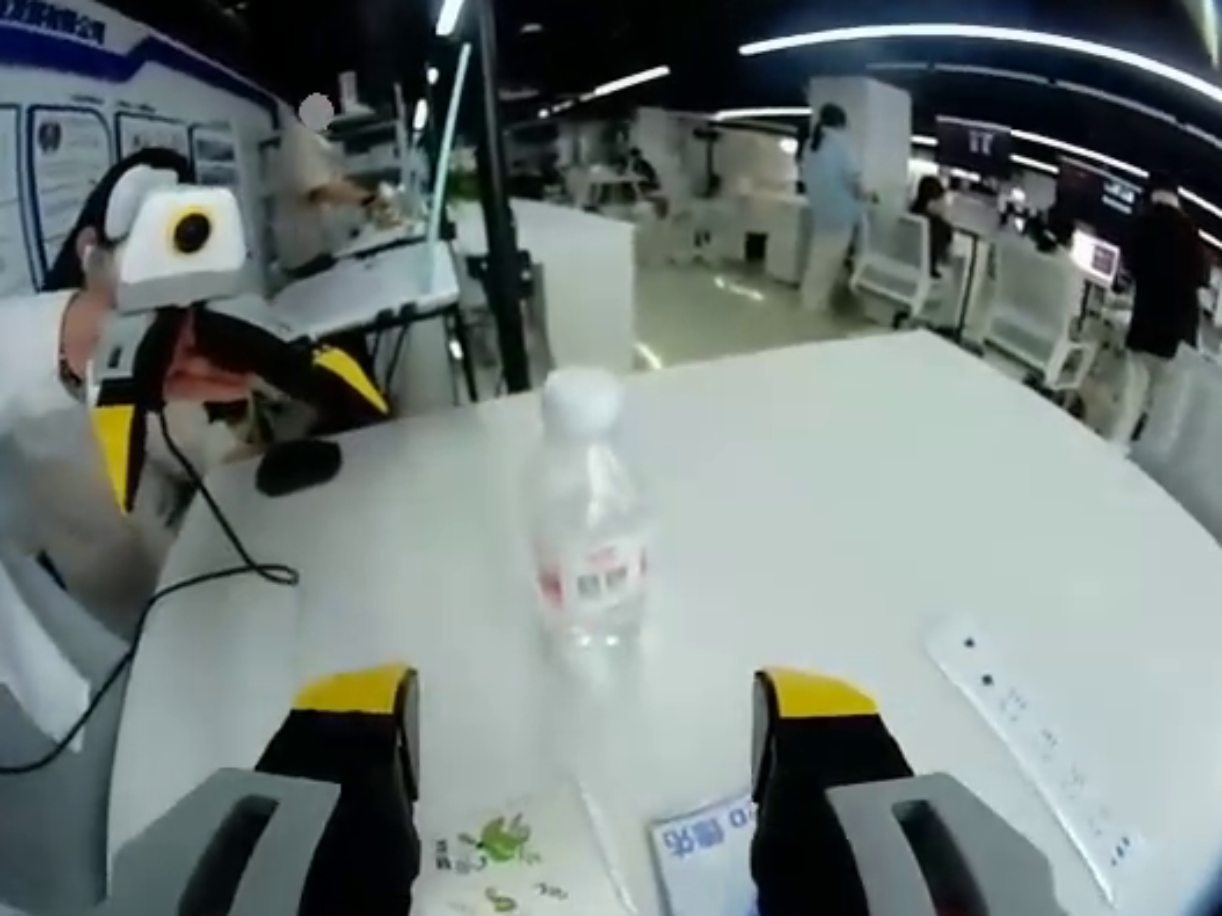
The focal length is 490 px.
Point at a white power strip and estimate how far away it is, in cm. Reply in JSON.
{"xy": [961, 652], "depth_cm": 23.4}
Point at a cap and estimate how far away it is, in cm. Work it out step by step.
Pixel: (580, 397)
Opposite edges: (542, 400), (619, 406)
Size in the image = sqrt((619 - 542)**2 + (406 - 400)**2) = 77 px
True size ~ 3.0 cm
Depth = focal length * true size / size in the image = 490 * 3.0 / 77 = 19.1 cm
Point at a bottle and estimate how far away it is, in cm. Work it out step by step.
Pixel: (590, 525)
Opposite edges: (535, 518), (646, 508)
Size in the image = sqrt((646 - 535)**2 + (518 - 508)**2) = 111 px
True size ~ 4.9 cm
Depth = focal length * true size / size in the image = 490 * 4.9 / 111 = 21.6 cm
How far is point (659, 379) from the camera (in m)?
0.590
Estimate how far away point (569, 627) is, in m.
0.246
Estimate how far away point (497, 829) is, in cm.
14.8
